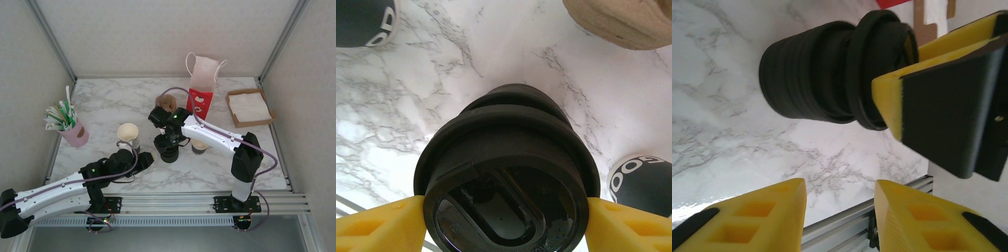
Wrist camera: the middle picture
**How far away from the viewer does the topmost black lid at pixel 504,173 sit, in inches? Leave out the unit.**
2.9

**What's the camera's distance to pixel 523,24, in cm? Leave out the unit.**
19.1

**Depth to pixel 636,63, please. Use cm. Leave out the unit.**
19.7

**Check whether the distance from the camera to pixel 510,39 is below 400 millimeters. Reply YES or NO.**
YES.

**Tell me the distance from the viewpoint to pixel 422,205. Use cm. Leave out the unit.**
8.6

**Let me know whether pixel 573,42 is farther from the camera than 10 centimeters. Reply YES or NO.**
YES.

